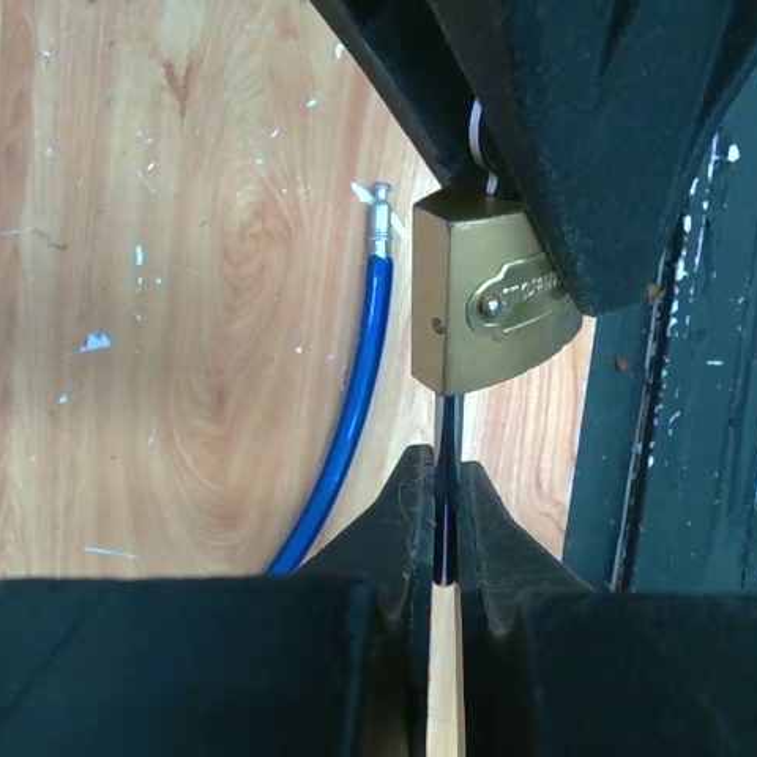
Question: Planning a pinch grasp on the brass padlock @ (495, 319): how wide is it?
Answer: 0.7 inches

Question: Find the distance between the brass padlock @ (495, 319) and the camera.
Answer: 3.5 inches

